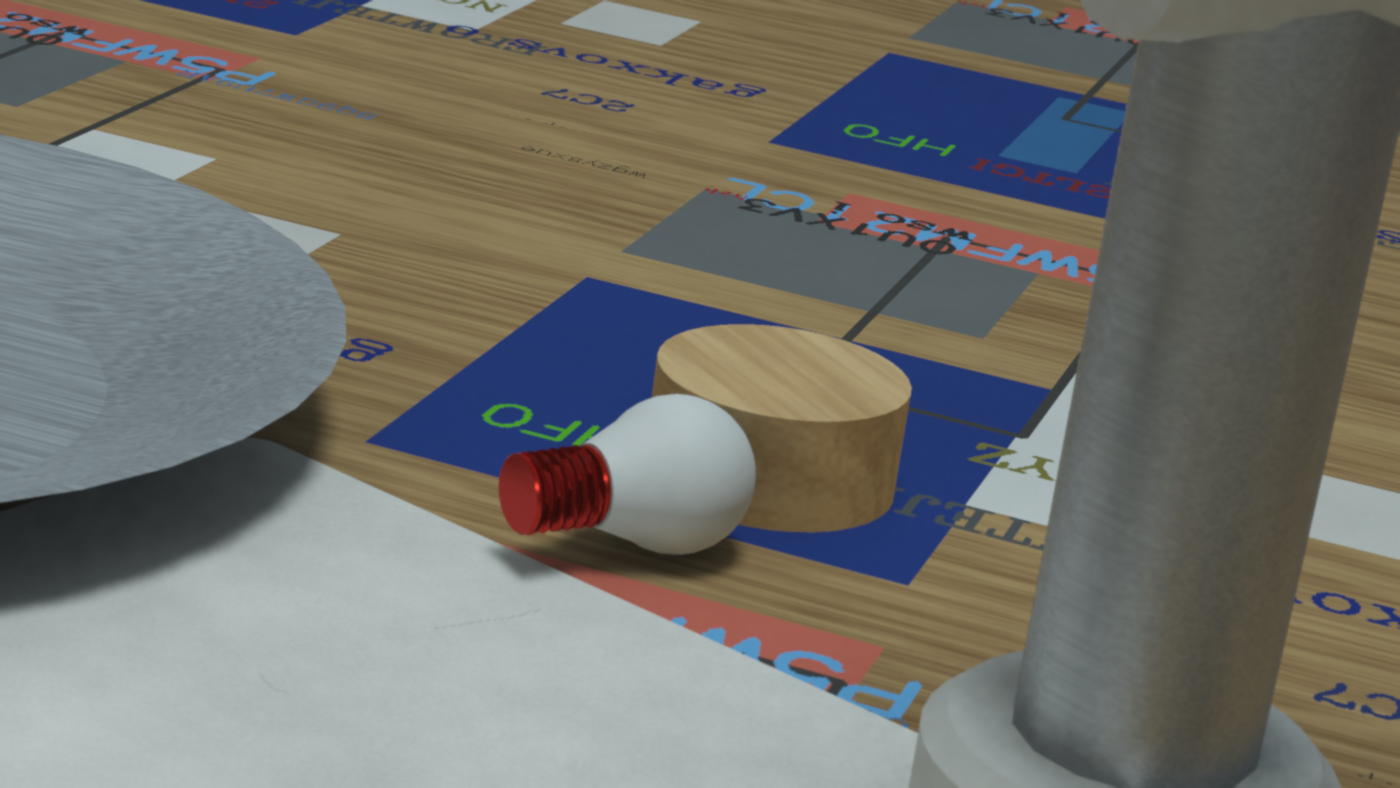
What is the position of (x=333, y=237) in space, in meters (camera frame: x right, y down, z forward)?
(-0.094, -0.040, 0.771)

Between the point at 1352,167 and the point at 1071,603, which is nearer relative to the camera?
the point at 1352,167

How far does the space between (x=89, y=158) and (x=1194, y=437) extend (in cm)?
36.0

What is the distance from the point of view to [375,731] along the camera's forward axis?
0.530m

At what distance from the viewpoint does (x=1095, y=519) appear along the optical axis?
0.462 metres

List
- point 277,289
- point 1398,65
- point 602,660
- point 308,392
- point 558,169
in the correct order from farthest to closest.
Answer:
1. point 558,169
2. point 277,289
3. point 308,392
4. point 602,660
5. point 1398,65

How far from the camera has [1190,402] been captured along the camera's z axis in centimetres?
44.8

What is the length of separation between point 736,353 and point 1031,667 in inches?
7.49

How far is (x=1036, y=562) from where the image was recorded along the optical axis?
0.637 m

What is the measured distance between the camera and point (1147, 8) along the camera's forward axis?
0.424 m

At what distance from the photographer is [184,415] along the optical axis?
61.9 cm

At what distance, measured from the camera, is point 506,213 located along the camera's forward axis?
2.648 ft

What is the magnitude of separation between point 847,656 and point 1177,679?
0.128 metres

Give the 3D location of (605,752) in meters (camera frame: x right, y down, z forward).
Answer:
(-0.017, 0.064, 0.534)

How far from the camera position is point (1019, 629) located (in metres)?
0.605

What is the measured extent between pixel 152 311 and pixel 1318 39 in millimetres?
330

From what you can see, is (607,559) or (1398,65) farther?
(607,559)
